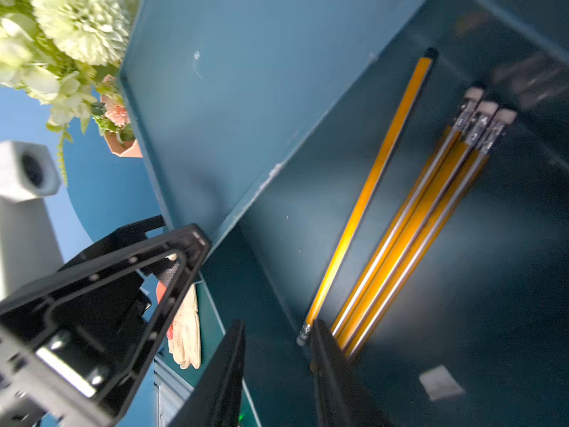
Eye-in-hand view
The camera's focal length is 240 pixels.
> Is the gripper currently to the right of the yellow pencils near (409, 236), so that it must move left?
no
> What distance along the pointing axis separates the jaws from the yellow pencils near (409, 236)?
2.0 inches
> relative position of the drawer near (522, 258) wrt fingertips in gripper coords
right: 4.4 inches / up: 0.7 inches / forward: 1.1 inches
> you need to point at the yellow pencils near (409, 236) - up or down in your camera picture?
up
